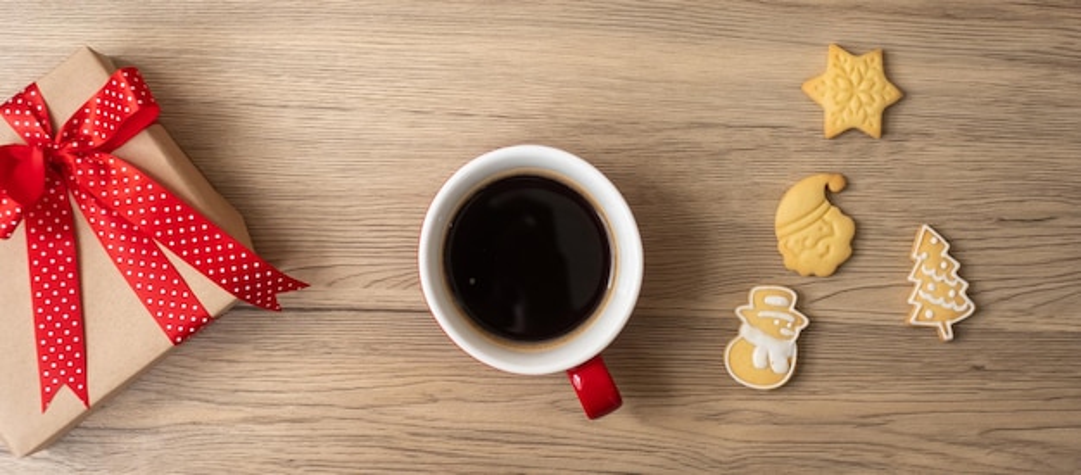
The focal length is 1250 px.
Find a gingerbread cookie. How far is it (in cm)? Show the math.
Position in the image: (936, 285)
Endpoints: (926, 225), (947, 341)
Apparent size = √((947 - 926)² + (341 - 225)²) = 118 px
True size ≈ 5.2 cm
Depth = focal length × true size / apparent size = 1250 × 5.2 / 118 = 55.1 cm
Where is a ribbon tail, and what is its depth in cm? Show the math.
Position in the image: (185, 232)
Endpoints: (78, 158), (280, 304)
Apparent size = √((280 - 78)² + (304 - 158)²) = 249 px
True size ≈ 10.3 cm
Depth = focal length × true size / apparent size = 1250 × 10.3 / 249 = 51.7 cm
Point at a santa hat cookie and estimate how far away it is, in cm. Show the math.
Position in the image: (814, 227)
Endpoints: (814, 175), (814, 273)
Apparent size = 273 - 175 = 98 px
True size ≈ 4.3 cm
Depth = focal length × true size / apparent size = 1250 × 4.3 / 98 = 54.8 cm
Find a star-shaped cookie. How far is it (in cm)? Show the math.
Position in the image: (853, 92)
Endpoints: (834, 45), (874, 137)
Apparent size = √((874 - 834)² + (137 - 45)²) = 100 px
True size ≈ 4.4 cm
Depth = focal length × true size / apparent size = 1250 × 4.4 / 100 = 55.0 cm
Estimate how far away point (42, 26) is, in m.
0.543
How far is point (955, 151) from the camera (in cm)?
56.0
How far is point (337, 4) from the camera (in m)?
0.549
